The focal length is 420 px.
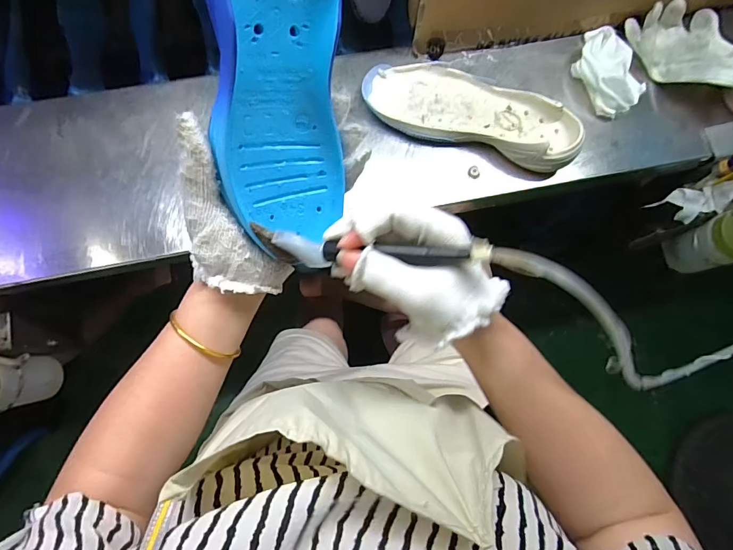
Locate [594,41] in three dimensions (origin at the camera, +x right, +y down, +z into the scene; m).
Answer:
(0.311, -0.318, 0.572)

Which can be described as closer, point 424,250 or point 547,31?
point 424,250

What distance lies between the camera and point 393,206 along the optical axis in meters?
0.53

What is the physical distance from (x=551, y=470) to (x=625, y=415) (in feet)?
3.27

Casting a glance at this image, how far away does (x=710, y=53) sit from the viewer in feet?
1.97

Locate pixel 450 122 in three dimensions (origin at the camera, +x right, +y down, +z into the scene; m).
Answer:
(0.111, -0.201, 0.552)

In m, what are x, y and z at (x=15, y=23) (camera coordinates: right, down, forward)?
(-0.516, -0.371, 0.619)

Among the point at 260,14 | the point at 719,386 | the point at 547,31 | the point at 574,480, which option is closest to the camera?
the point at 260,14

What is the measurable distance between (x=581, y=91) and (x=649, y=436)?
3.049ft

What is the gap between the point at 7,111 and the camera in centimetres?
54.1

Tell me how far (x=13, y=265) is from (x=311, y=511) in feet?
1.71

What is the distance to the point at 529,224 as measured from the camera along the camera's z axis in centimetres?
122.5

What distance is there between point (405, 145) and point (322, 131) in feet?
0.93

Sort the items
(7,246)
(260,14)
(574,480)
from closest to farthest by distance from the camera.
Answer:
1. (260,14)
2. (574,480)
3. (7,246)

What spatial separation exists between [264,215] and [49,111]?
45.0 centimetres

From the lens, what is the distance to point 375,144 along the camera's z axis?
1.821ft

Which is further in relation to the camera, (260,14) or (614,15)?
(614,15)

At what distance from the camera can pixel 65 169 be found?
537mm

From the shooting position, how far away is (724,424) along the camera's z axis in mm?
1122

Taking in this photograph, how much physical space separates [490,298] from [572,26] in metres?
0.54

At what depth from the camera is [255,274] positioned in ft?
1.03

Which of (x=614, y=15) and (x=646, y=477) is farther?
(x=614, y=15)

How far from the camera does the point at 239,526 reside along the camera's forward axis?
0.20 meters
